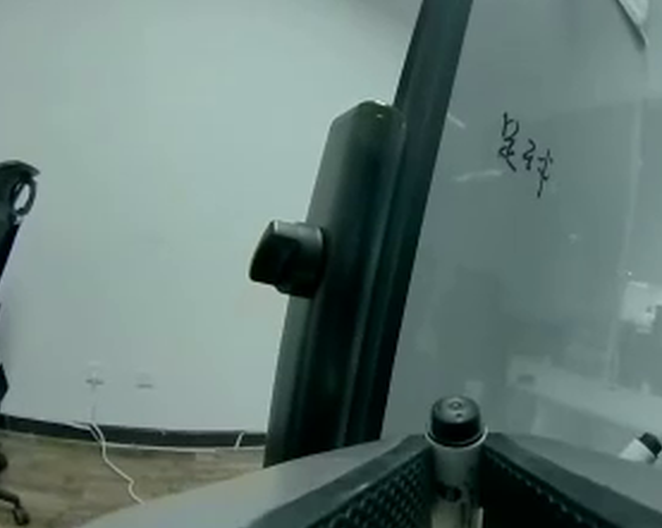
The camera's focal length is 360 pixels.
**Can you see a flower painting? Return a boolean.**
false

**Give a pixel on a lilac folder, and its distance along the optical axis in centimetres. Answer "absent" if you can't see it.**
absent

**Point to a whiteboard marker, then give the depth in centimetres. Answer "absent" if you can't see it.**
(452, 488), 9.3 cm

